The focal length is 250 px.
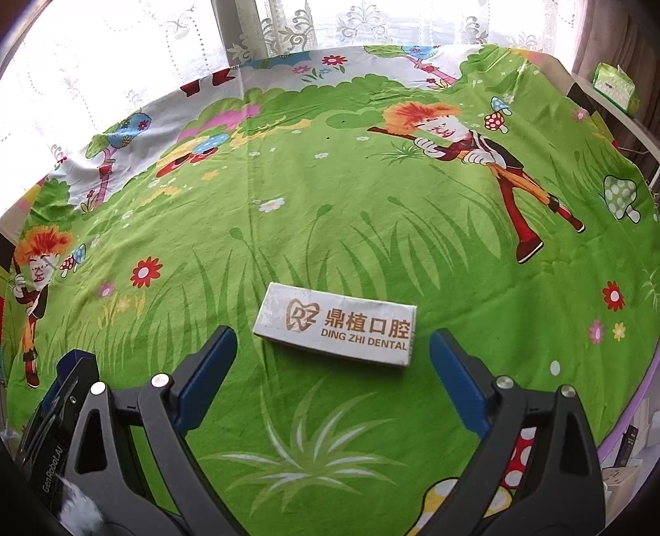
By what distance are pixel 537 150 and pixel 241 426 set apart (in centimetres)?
36.1

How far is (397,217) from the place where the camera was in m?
0.175

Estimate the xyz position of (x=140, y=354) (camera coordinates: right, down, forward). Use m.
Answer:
(-0.138, 0.070, 0.131)

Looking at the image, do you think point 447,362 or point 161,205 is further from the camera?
point 161,205

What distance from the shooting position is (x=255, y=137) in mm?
273

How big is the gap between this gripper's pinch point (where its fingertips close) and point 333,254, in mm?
50

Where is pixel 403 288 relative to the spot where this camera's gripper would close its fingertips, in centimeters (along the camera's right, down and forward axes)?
(3.9, -1.8, 1.4)

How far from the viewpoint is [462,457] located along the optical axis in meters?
0.085

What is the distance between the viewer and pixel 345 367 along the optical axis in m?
0.122

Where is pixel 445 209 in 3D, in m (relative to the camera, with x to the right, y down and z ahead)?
(0.084, -0.035, 0.175)

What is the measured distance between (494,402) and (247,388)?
0.118m

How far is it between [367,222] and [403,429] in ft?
0.434

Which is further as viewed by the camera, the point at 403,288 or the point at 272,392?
the point at 403,288

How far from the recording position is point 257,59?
0.350m

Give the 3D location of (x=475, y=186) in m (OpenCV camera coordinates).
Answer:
(0.119, -0.058, 0.185)

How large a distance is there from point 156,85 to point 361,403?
22.30 inches

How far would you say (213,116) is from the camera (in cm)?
33.2

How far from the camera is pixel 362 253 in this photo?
16.0cm

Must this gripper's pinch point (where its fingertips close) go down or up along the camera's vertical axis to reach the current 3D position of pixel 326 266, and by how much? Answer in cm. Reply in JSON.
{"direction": "up", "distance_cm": 3.0}

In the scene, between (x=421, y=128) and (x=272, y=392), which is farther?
(x=421, y=128)

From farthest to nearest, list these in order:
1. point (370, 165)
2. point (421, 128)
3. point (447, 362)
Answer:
point (421, 128) → point (370, 165) → point (447, 362)

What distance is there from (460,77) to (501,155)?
0.624ft

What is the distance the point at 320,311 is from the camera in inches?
4.84

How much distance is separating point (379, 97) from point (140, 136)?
40.0 cm

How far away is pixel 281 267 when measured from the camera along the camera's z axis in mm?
161

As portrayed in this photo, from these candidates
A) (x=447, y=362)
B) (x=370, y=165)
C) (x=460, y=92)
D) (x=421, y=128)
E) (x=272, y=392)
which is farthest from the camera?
(x=460, y=92)

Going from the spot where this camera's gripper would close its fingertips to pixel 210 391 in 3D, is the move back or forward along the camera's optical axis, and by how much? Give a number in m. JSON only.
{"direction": "back", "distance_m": 0.053}
